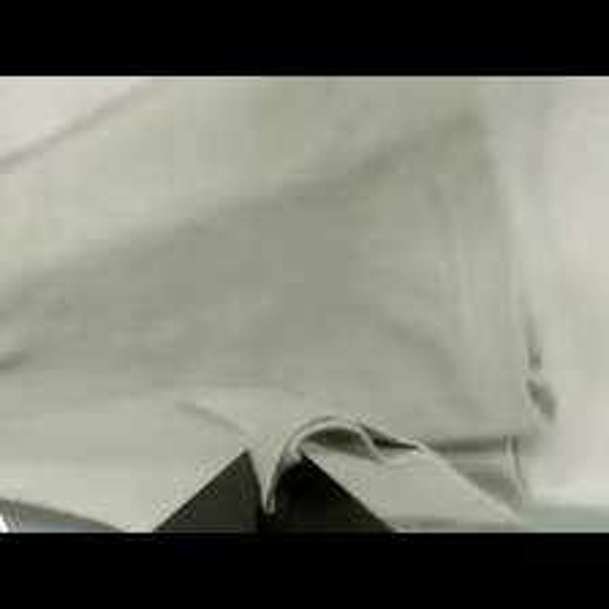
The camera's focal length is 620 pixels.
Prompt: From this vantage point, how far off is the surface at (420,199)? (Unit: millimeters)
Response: 237

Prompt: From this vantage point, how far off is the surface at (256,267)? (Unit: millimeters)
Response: 280

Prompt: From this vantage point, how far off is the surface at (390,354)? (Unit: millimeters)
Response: 256

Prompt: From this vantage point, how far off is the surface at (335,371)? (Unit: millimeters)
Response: 270

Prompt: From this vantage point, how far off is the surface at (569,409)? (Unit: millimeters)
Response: 223

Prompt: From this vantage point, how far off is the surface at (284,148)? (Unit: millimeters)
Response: 254

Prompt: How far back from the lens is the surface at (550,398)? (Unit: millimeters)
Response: 225

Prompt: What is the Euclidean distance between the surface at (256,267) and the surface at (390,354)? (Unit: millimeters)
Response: 71

